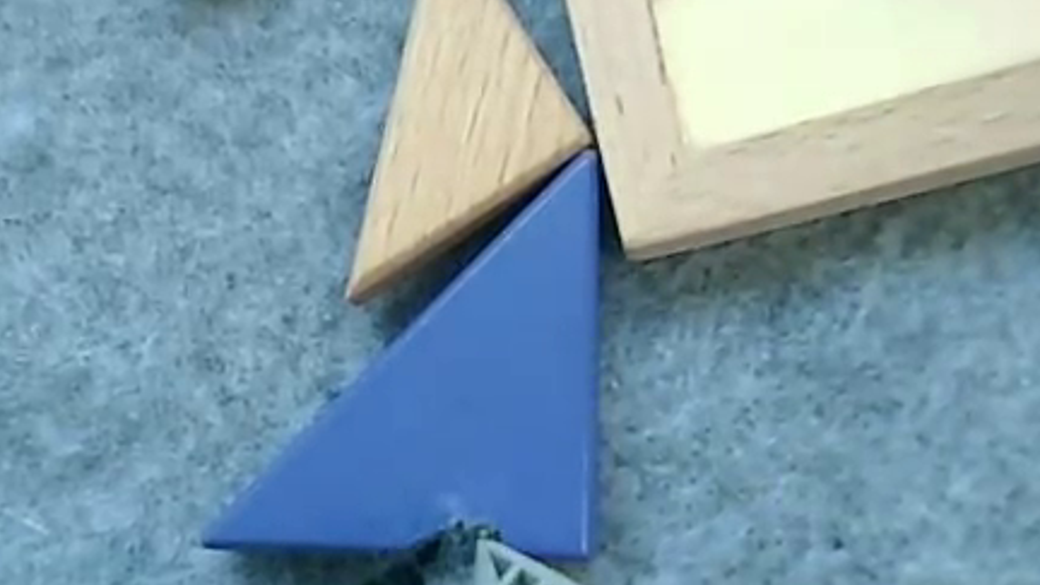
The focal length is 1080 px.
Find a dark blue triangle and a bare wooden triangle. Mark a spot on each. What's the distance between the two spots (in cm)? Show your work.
Dark blue triangle: pixel (463, 422), depth ≈ 12.2 cm
Bare wooden triangle: pixel (463, 119), depth ≈ 12.5 cm
Gap across the image ≈ 3.5 cm
Depth gap = 12.5 − 12.2 = 0.3 cm
Straight-line distance = √(gap across the image² + depth gap²) = √(3.5² + 0.3²) = 3.5 cm
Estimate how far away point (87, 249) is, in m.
0.140
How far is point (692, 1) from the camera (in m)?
0.127
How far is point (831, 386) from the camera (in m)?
0.125
